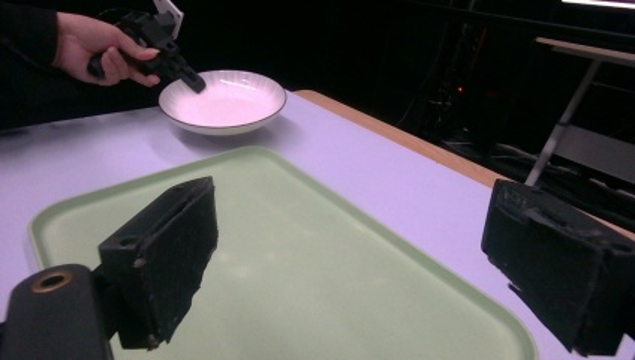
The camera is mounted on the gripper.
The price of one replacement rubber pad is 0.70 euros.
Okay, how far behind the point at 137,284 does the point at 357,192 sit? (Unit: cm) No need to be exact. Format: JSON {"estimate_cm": 35}
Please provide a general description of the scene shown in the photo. A large, empty pale green tray lies on a pale table, with the black jaws of a gripper visible on either side of the foreground. Beyond the tray is a shallow white dish, and a hand at the upper left holds a black device over it. The background is mostly dark.
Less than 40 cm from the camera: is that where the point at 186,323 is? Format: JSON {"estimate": true}
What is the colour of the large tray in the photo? The large tray is pale green.
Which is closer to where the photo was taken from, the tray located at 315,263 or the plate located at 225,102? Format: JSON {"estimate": "tray"}
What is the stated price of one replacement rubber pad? 0.70 euros
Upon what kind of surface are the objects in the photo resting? A pale tabletop
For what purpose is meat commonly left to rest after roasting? Meat is left to rest so that it retains more of its juices when it is carved.
